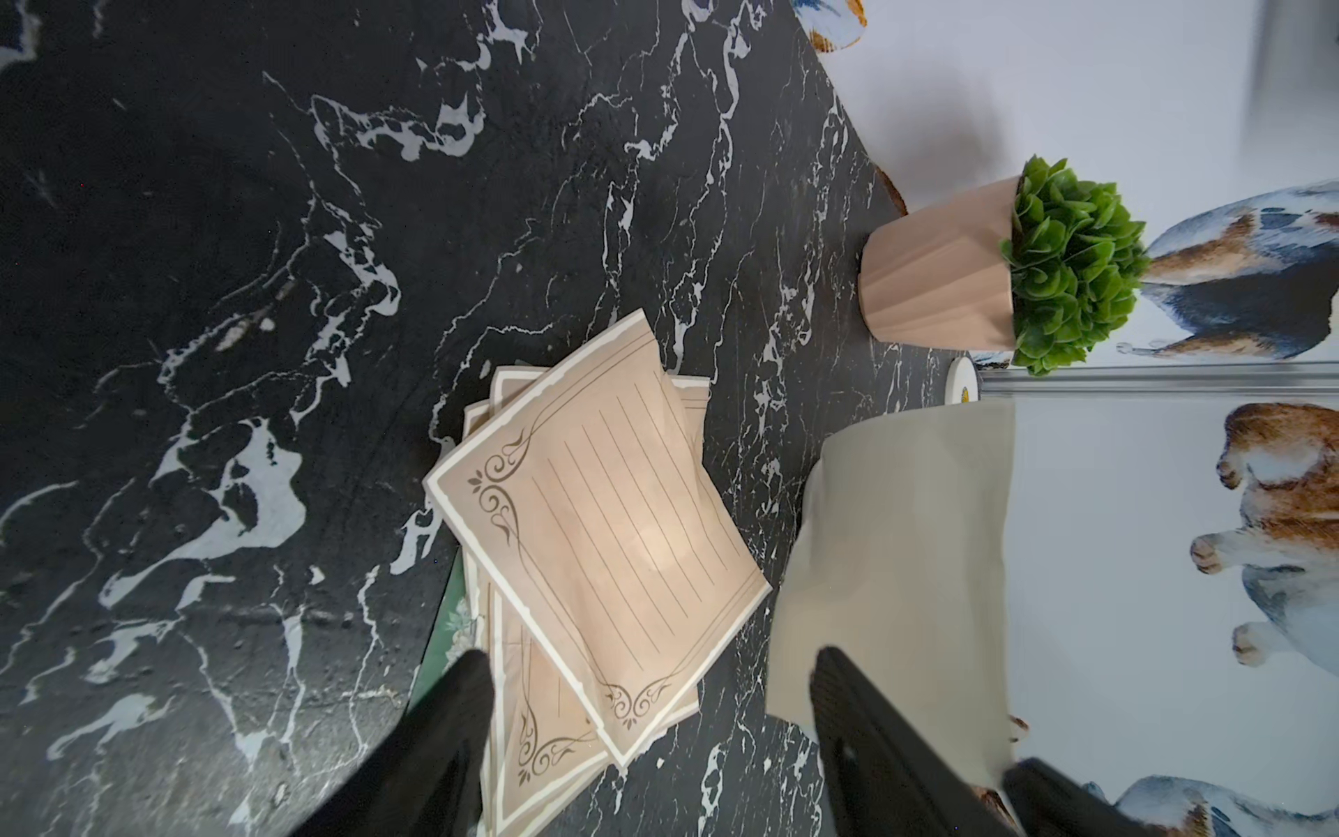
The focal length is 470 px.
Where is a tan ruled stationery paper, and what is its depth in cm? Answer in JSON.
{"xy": [583, 507], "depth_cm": 20.8}
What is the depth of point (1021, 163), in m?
0.457
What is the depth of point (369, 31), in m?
0.168
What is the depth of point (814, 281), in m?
0.390
